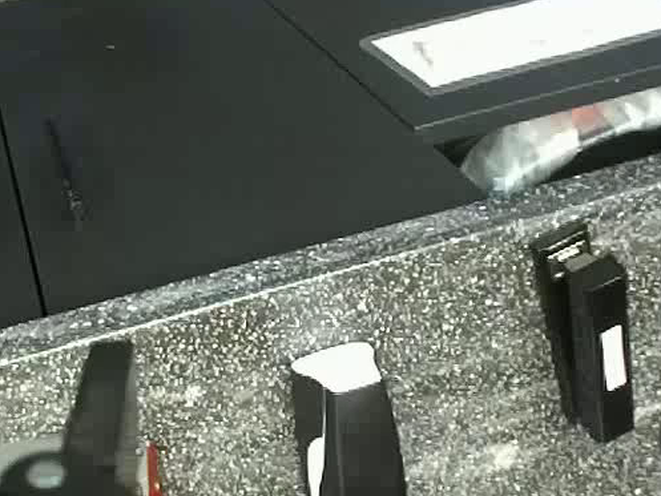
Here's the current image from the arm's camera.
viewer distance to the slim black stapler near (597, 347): 60.5 cm
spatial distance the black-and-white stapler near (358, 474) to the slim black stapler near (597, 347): 16.3 cm
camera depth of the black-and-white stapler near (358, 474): 57.9 cm
